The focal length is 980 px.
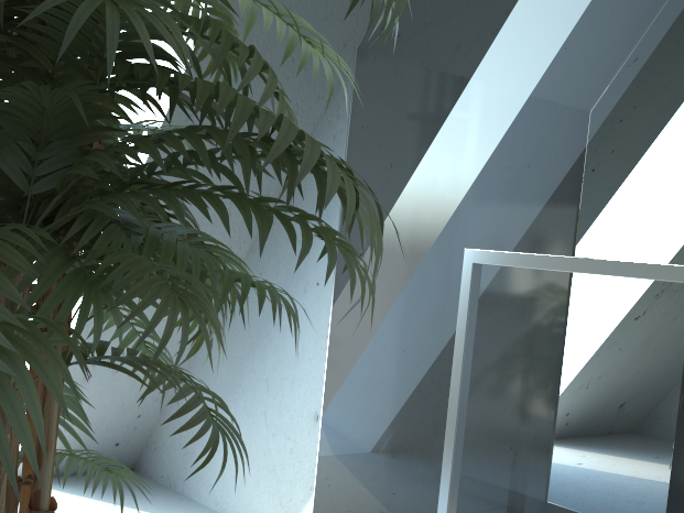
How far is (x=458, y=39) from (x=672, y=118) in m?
0.62

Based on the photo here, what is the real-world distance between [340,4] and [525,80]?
1.92 feet

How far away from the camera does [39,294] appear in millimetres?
1009

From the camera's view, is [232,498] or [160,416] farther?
[160,416]

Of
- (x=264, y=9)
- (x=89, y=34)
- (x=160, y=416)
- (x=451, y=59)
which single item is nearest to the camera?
(x=89, y=34)

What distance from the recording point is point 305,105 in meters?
2.65

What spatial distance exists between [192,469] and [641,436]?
5.47 feet

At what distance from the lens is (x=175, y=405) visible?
3.20 metres

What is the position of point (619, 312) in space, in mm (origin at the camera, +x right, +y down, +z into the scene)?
(543, 109, 1904)

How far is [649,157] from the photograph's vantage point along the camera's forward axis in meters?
1.88

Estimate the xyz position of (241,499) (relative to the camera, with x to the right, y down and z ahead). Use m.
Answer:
(-0.30, 0.72, 2.86)

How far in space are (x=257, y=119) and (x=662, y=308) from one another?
1.05 meters

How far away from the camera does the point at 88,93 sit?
1.03m

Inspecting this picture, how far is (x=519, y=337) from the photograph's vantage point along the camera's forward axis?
2095 millimetres

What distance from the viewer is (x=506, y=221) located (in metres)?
2.15

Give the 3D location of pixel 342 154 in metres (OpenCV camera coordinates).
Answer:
(0.00, -0.27, 2.61)

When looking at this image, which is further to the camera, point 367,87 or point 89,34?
point 367,87

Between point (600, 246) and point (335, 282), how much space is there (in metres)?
0.84

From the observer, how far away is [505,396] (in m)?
2.11

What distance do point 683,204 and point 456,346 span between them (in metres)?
0.54

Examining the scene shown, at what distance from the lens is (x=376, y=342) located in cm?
245

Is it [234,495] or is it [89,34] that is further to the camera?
[234,495]

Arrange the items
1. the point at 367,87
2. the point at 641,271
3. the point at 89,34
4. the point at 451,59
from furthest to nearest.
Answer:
the point at 367,87
the point at 451,59
the point at 641,271
the point at 89,34
